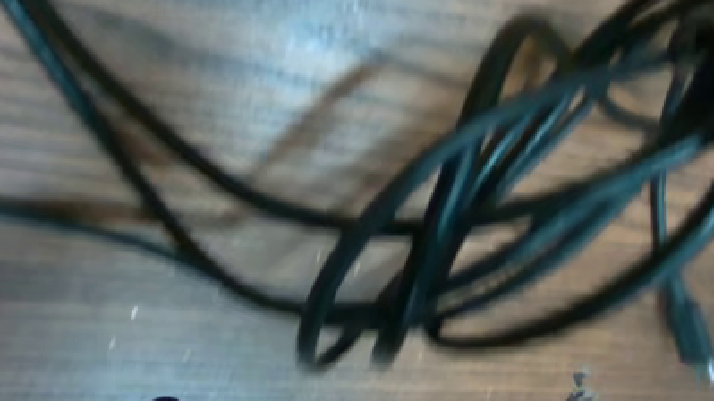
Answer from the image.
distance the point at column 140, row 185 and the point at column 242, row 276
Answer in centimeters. It's about 4 centimeters.
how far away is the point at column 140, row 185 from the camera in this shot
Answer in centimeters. That's 16 centimeters.
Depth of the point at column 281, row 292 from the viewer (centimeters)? The camera is 17 centimeters from the point at column 281, row 292.
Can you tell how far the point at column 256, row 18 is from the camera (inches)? Roughly 6 inches.
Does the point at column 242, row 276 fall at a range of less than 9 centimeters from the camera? No
